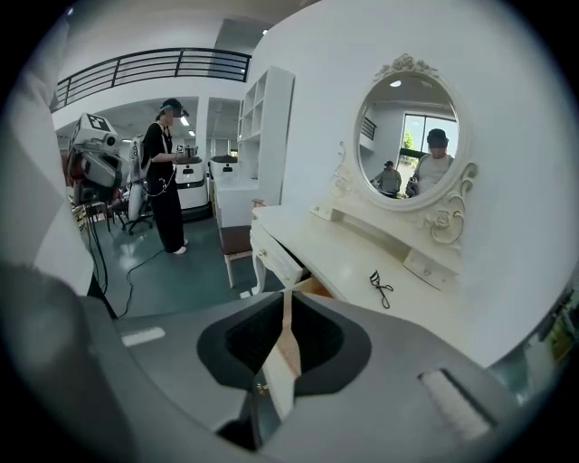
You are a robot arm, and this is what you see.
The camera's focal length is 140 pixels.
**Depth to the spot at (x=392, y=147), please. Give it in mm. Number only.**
481

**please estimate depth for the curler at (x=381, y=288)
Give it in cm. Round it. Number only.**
32

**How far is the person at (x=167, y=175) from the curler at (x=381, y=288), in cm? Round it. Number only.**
179

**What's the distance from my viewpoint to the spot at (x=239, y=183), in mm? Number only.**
1473

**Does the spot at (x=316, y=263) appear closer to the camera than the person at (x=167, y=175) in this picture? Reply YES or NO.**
YES

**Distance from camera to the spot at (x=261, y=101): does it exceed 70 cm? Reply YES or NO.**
YES

